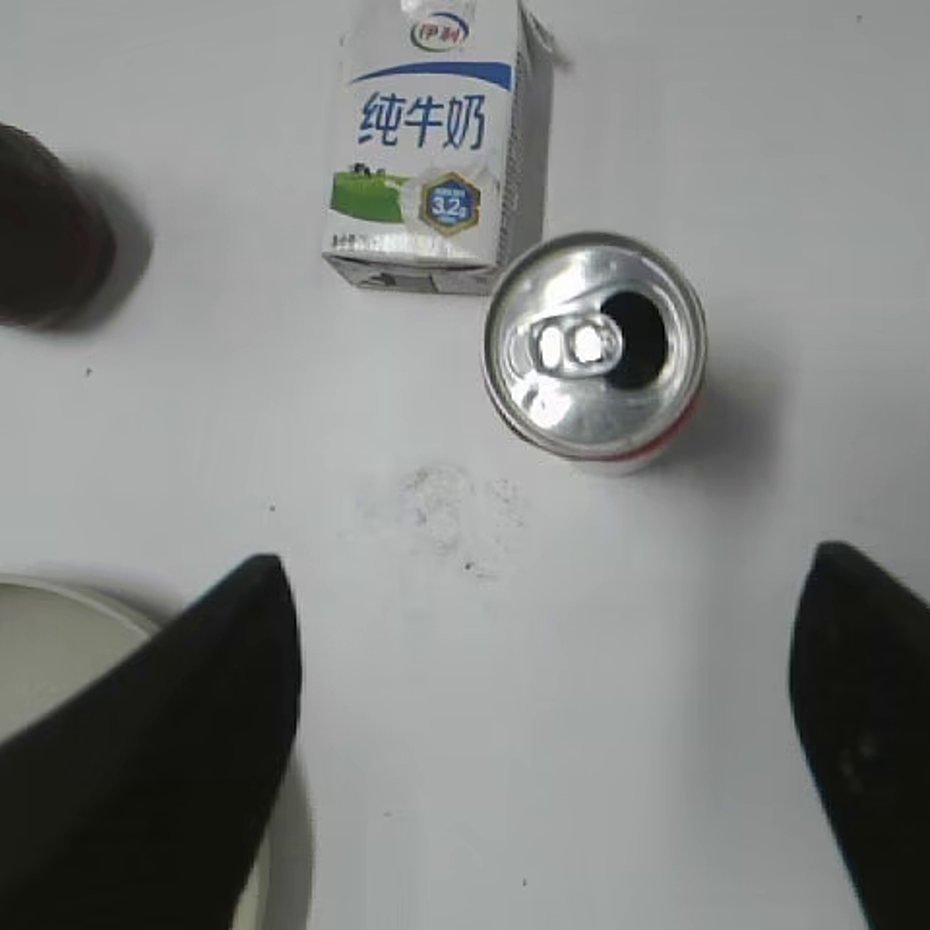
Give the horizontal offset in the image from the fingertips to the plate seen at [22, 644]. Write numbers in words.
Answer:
Left: twenty centimetres.
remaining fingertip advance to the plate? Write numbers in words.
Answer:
Twenty-one centimetres.
